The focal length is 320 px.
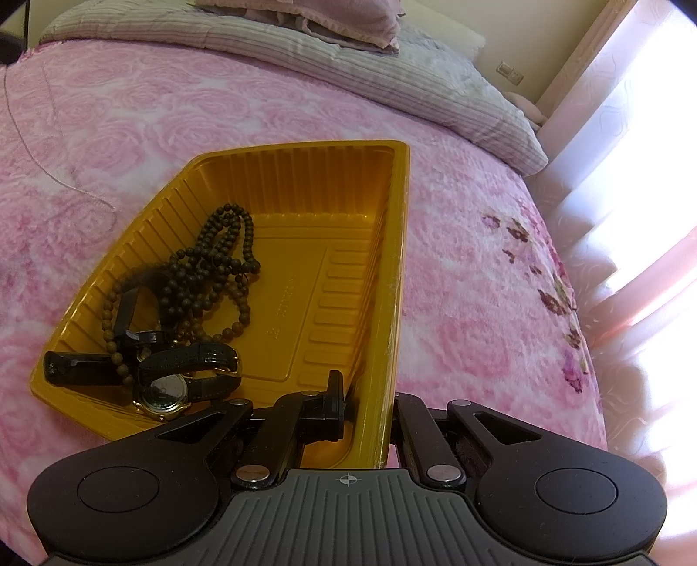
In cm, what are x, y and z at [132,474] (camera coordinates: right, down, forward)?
(-4.3, 3.4, 4.7)

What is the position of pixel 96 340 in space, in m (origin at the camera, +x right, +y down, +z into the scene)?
(-0.147, 0.023, 0.147)

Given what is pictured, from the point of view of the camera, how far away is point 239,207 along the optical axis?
0.966 feet

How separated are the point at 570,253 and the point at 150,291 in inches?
52.03

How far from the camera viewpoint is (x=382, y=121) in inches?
22.15

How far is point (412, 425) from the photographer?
0.077 m

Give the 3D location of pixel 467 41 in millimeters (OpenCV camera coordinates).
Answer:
(639, -1392, 1243)

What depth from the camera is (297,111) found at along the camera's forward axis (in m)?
0.474

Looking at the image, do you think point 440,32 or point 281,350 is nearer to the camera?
point 281,350

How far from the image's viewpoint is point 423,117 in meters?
0.636

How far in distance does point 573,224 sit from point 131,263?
143.4 cm

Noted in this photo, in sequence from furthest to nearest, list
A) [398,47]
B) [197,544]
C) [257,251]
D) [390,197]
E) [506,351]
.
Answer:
[398,47] → [506,351] → [257,251] → [390,197] → [197,544]

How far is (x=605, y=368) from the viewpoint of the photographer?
2.476 ft

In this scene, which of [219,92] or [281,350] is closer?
[281,350]

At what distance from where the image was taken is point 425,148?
1.824 ft

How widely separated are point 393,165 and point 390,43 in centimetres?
56.7

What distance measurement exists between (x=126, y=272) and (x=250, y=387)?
4.55 inches

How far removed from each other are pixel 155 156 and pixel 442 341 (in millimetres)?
385

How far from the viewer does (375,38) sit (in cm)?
52.1

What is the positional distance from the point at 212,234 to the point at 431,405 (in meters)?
0.242

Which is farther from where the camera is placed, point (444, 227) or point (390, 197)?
point (444, 227)

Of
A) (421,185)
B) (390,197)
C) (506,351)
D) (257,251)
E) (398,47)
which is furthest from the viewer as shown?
(398,47)

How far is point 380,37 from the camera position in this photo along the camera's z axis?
1.700 feet
